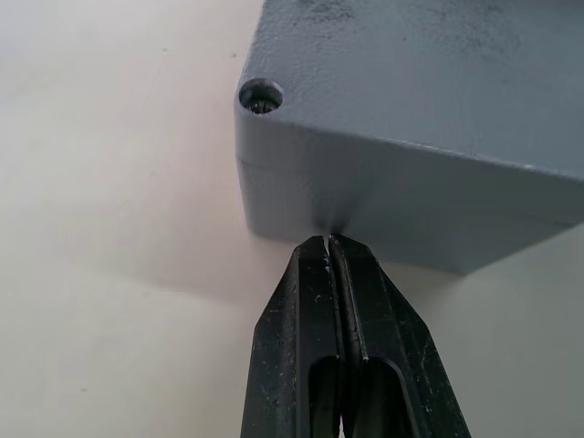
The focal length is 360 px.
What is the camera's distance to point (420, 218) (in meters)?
0.08

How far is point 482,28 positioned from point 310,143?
0.151ft

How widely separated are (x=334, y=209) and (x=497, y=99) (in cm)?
3.9

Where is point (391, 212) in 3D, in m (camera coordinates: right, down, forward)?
(0.022, -0.001, 0.080)

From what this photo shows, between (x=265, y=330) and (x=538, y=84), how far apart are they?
0.231 feet

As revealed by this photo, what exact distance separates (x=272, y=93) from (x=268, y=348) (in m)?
0.04

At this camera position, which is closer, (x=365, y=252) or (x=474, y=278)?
(x=365, y=252)

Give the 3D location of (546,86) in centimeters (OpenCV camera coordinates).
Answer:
(5.0, -2.6, 6.9)

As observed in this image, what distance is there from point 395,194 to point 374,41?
0.099 feet

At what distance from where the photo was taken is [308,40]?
0.221 ft

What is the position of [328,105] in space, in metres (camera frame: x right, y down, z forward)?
(0.006, -0.019, 0.061)

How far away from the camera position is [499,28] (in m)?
0.07

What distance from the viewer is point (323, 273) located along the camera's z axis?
0.07 metres

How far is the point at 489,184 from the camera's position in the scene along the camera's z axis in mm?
65

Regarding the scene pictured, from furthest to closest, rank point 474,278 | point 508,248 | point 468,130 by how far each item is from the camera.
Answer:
point 474,278, point 508,248, point 468,130

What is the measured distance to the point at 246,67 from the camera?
0.209ft

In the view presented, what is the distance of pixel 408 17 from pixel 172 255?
0.283ft

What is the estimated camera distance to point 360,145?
0.06 metres

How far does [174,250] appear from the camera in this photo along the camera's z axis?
107 millimetres

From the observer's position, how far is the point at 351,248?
7.3 centimetres

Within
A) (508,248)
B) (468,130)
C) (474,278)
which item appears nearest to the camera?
(468,130)

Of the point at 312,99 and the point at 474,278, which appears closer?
the point at 312,99

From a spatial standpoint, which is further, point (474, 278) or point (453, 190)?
point (474, 278)
